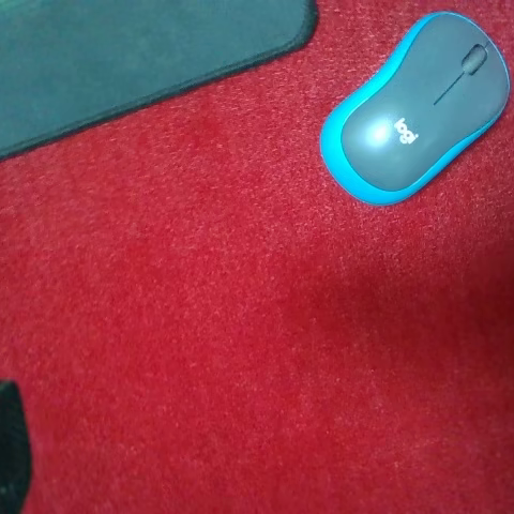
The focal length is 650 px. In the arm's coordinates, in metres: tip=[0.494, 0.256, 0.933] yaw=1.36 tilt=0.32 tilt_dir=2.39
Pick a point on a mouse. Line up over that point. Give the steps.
Mouse: at (440, 90)
Spot straight below the gripper: (210, 272)
Gap right in the image: about 0.097 m
Gap up in the image: about 0.081 m
Image right, in the arm's axes = (cos(yaw), sin(yaw)) = (cos(1.36), sin(1.36)) = (0.209, 0.978)
Image up, in the arm's axes = (-sin(yaw), cos(yaw)) = (-0.978, 0.209)
Move = gap right * image right + gap up * image up = 0.097 * (0.209, 0.978) + 0.081 * (-0.978, 0.209) = (-0.059, 0.112) m
Goal = tip + move = (0.494, 0.256) + (-0.059, 0.112) = (0.435, 0.368) m
Length of the move = sqrt((-0.059)^2 + 0.112^2) = 0.127 m
Lined up before the move (within 0.02 m)? 0.127 >= 0.02, so no
